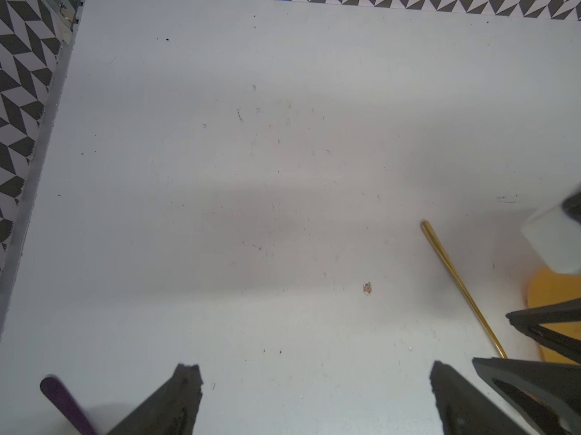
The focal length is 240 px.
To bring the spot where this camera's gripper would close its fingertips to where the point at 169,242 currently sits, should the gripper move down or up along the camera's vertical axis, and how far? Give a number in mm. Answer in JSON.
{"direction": "up", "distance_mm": 30}

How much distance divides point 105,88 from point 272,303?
0.319 metres

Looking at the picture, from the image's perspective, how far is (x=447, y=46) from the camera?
0.370m

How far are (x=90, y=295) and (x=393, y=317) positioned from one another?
0.293m

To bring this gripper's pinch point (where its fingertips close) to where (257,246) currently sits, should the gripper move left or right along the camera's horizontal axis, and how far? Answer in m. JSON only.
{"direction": "left", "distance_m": 0.039}

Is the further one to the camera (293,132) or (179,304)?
(293,132)

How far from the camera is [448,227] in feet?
0.889

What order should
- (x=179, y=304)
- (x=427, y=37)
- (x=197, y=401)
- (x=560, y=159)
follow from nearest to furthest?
(x=197, y=401) → (x=179, y=304) → (x=560, y=159) → (x=427, y=37)

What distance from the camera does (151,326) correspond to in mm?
228

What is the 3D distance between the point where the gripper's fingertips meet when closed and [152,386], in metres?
0.053

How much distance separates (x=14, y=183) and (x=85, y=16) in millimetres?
236

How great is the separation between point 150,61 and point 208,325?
1.051ft

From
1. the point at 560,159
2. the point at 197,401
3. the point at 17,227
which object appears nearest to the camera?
the point at 197,401

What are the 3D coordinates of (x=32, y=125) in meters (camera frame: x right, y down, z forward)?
(-0.286, -0.095, 0.294)

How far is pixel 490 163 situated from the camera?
30.3 cm

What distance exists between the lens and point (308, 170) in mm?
289

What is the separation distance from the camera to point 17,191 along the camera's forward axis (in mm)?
270

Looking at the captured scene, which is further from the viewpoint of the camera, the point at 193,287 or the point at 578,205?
the point at 193,287

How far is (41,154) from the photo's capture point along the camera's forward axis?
287 mm

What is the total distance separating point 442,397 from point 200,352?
20.8cm

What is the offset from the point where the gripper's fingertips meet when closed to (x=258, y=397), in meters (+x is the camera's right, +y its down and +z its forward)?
(-0.034, 0.095, 0.119)

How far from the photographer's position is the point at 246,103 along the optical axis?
319 mm

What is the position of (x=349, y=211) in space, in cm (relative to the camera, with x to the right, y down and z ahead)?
(6.8, -0.5, 27.3)

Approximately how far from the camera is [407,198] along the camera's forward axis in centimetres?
28.2

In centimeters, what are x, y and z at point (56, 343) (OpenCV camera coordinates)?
(-20.8, 10.6, 22.2)

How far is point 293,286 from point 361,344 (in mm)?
83

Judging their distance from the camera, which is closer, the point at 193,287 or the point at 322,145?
the point at 193,287
